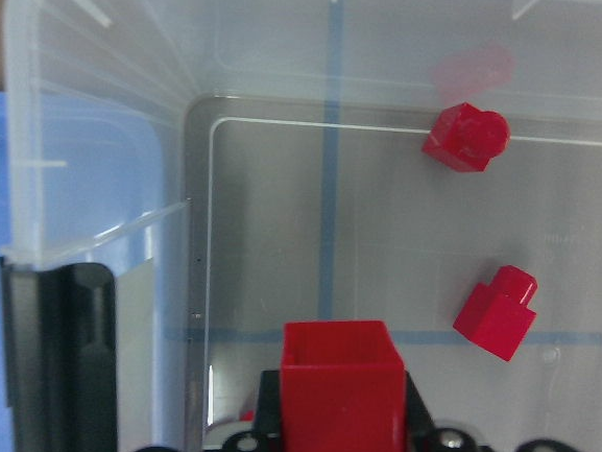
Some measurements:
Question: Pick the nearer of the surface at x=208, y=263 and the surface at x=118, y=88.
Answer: surface at x=118, y=88

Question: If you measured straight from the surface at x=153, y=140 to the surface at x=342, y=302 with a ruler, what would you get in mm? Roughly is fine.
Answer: 164

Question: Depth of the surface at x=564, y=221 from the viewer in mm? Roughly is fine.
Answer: 338

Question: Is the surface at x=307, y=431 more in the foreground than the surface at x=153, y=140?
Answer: yes

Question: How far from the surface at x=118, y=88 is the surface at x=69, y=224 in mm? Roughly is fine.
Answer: 67

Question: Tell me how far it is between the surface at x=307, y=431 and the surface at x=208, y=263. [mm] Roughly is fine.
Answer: 212

